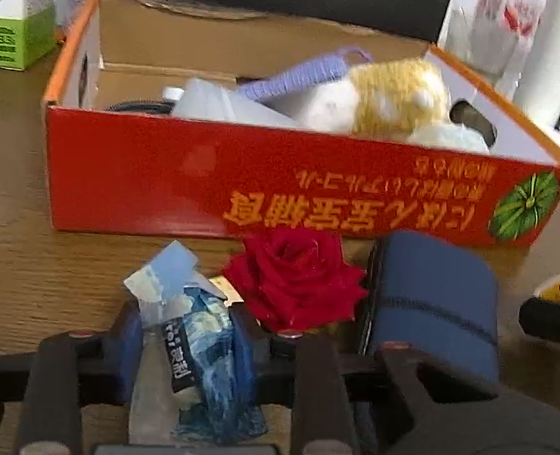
**Question:** So how much further back is the point at (48,49) than the point at (479,222), then?
[a] 22.7 centimetres
[b] 10.8 centimetres
**Answer:** b

**Question:** Looking at this photo, would you say the point at (140,152) is nearer to the camera than the point at (429,97)?
[a] Yes
[b] No
**Answer:** a

**Question:** The point at (395,66) vs the point at (233,140), which is nearer the lens?
[a] the point at (395,66)
[b] the point at (233,140)
**Answer:** b

**Question:** I want to know how far the point at (469,323) is from the camera.
[a] 19.8 centimetres
[b] 12.7 centimetres
[c] 30.9 centimetres
**Answer:** a

